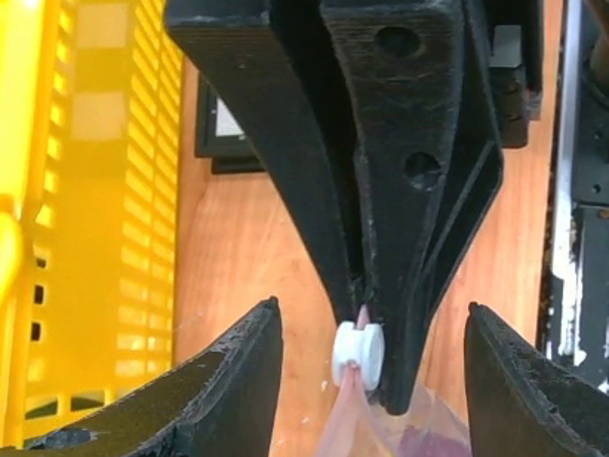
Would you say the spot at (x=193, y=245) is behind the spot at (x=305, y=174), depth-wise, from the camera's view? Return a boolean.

true

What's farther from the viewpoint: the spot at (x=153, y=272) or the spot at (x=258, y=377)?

It's the spot at (x=153, y=272).

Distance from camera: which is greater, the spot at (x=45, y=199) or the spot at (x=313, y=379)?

The spot at (x=313, y=379).

